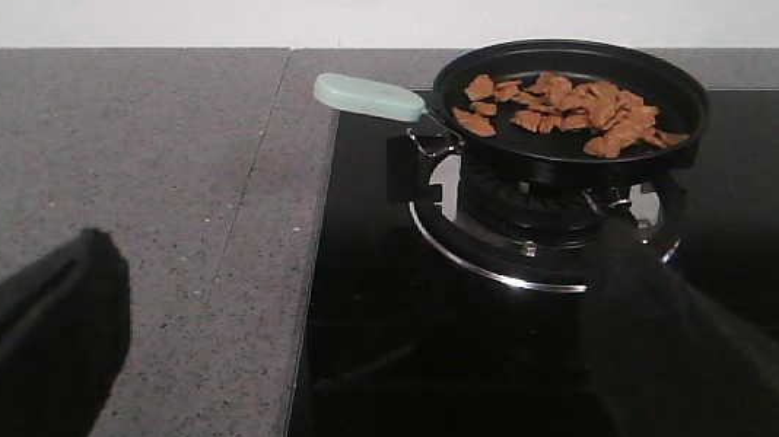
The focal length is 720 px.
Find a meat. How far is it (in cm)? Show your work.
Pixel: (600, 108)
Edge pixels: (467, 94), (656, 128)
Span in the image = sqrt((656 - 467)**2 + (128 - 94)**2) = 192 px
Physical span ~ 12.1 cm
Depth = focal length * physical span / span in the image = 720 * 12.1 / 192 = 45.4 cm
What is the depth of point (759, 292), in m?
0.414
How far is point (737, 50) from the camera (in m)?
0.707
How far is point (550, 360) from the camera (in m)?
0.372
